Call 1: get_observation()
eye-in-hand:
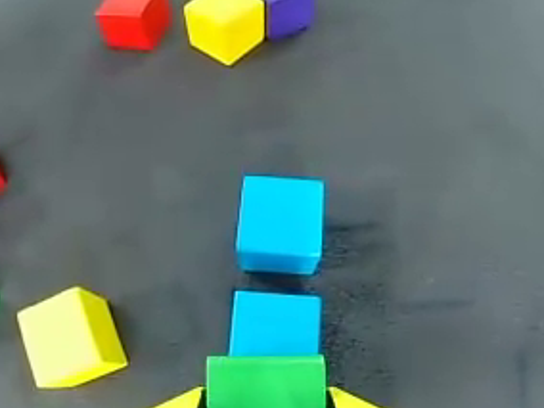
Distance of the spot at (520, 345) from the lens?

approx. 15.4 cm

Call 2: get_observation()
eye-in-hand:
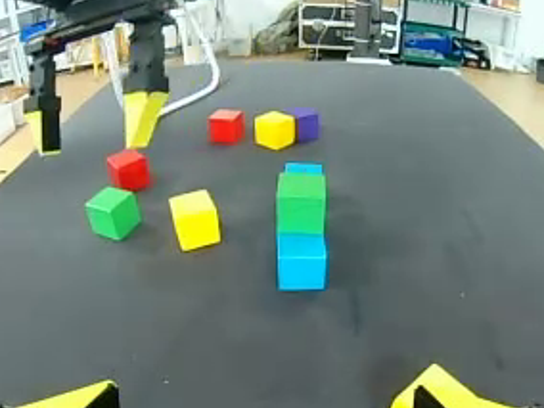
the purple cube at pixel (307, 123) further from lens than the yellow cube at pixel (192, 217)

yes

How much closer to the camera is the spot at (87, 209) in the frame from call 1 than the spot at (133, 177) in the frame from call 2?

18.7 cm

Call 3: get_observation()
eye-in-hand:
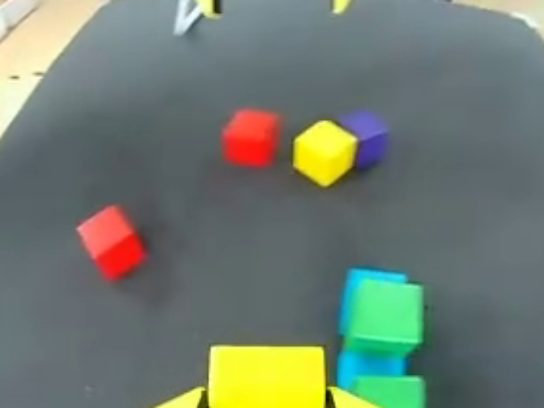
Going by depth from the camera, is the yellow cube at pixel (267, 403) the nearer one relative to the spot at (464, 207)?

yes

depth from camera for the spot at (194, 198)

approx. 29.2 cm

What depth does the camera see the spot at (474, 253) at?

approx. 25.8 cm

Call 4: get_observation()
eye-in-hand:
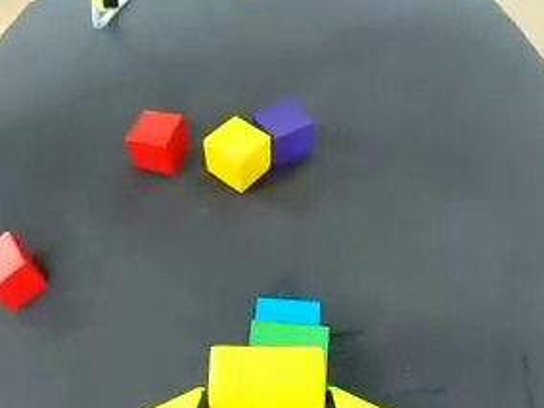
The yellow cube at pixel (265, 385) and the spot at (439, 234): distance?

approx. 18.0 cm

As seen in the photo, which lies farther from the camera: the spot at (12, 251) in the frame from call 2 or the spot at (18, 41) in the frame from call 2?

the spot at (18, 41) in the frame from call 2

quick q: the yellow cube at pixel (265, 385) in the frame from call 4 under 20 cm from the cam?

yes

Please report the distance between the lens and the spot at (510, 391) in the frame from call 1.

approx. 14.5 cm

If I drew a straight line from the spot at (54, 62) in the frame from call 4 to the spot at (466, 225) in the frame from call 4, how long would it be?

approx. 40.8 cm

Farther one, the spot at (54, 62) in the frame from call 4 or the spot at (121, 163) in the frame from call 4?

the spot at (54, 62) in the frame from call 4

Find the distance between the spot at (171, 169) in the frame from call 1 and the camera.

approx. 18.6 cm

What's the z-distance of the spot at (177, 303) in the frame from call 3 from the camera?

approx. 24.1 cm

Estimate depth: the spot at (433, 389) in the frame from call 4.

approx. 18.8 cm

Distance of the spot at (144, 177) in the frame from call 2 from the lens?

approx. 37.3 cm

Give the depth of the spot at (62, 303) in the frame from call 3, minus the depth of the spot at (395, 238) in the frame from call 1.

6.6 cm

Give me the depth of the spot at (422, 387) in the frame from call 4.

approx. 18.8 cm

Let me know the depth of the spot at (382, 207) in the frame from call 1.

approx. 18.0 cm

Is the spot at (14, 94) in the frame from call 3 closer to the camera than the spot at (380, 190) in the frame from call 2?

no

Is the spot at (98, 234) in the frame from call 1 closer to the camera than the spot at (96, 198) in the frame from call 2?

yes

